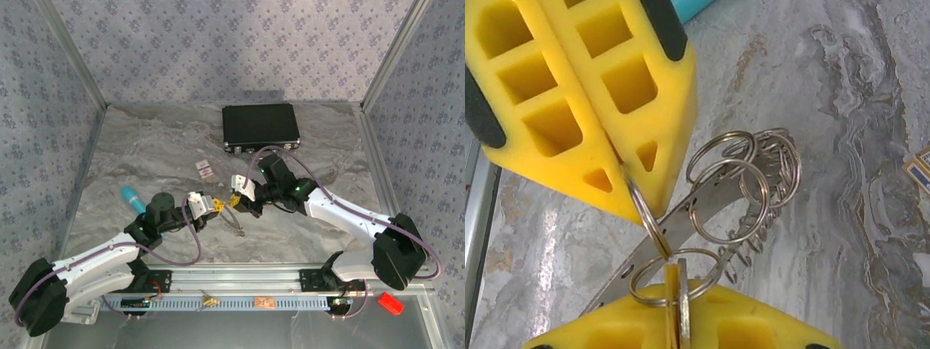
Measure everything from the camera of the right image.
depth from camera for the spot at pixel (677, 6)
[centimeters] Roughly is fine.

34 centimeters

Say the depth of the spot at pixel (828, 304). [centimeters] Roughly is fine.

25 centimeters

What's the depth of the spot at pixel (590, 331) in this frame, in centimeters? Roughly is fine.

7 centimeters

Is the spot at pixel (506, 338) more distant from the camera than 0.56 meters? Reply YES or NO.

NO

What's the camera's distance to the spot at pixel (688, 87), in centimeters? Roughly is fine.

9 centimeters

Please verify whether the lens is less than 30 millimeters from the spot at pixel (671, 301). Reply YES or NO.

NO

